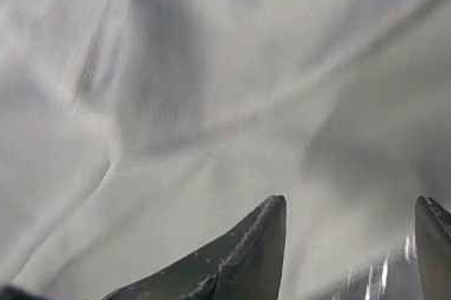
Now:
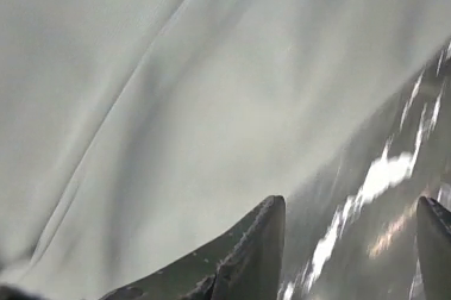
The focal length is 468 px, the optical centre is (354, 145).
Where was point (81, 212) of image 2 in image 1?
out of view
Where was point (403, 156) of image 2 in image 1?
out of view
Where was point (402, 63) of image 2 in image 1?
[345, 219]
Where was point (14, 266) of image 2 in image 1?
out of view
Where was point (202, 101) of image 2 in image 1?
[154, 229]
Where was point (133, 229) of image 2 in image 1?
out of view
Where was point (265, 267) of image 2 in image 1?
on the gripper
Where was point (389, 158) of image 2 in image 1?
out of view
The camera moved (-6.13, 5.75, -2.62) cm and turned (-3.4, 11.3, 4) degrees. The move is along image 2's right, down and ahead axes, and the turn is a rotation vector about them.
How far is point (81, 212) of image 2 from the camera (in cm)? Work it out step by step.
Match in image 1: out of view, so can't triangulate
Estimated depth ≈ 26.4 cm
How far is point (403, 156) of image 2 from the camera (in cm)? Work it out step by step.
Match in image 1: out of view, so can't triangulate
Estimated depth ≈ 23.2 cm
